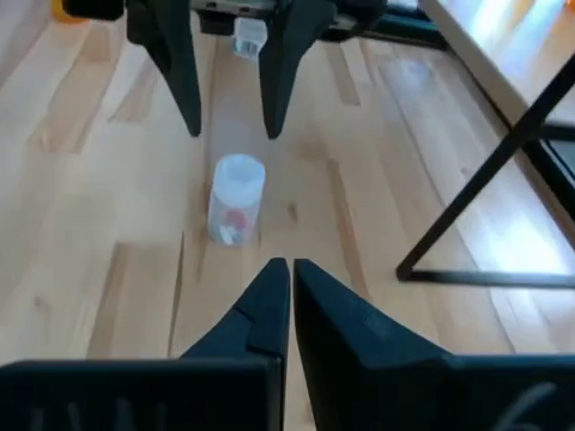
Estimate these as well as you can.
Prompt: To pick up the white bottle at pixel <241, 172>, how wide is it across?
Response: 3.1 cm

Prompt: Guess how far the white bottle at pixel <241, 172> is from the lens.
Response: 24.3 cm

